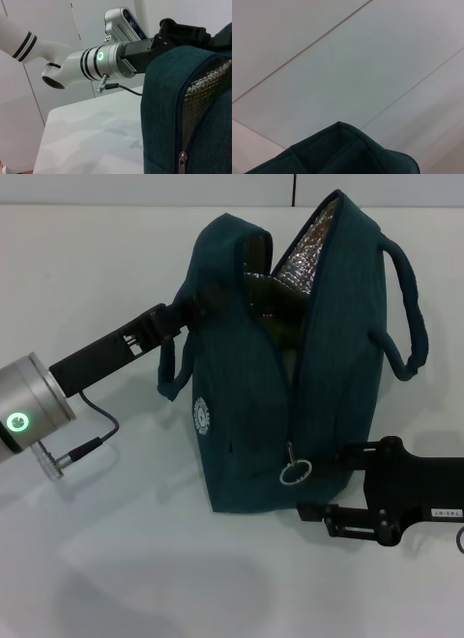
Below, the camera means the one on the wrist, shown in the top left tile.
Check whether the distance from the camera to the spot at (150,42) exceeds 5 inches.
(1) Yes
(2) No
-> 1
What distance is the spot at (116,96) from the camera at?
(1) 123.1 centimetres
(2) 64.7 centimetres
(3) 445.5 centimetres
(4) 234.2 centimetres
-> 2
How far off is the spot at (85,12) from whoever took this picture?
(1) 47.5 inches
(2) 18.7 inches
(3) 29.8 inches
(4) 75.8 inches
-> 1
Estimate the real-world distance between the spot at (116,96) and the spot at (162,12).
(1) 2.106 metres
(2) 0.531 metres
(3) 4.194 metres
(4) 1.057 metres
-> 2
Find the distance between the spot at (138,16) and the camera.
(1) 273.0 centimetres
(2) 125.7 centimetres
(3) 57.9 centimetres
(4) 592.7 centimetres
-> 2
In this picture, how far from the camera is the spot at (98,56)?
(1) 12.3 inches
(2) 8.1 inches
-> 1
